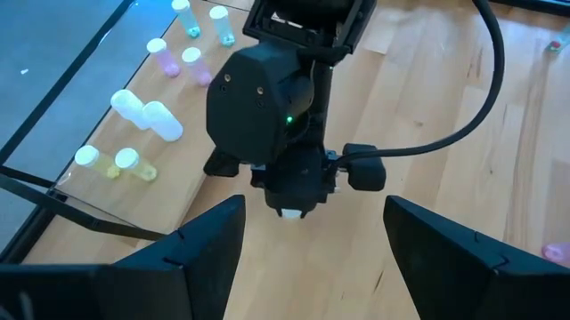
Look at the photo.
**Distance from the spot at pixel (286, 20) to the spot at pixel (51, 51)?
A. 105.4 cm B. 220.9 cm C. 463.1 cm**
B.

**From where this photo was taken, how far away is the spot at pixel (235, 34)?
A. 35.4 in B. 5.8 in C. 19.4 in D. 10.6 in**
C.

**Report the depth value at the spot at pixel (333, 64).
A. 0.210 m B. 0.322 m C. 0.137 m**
A.

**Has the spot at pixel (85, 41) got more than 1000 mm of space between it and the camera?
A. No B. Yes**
B.

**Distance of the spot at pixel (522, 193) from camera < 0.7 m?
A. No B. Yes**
B.

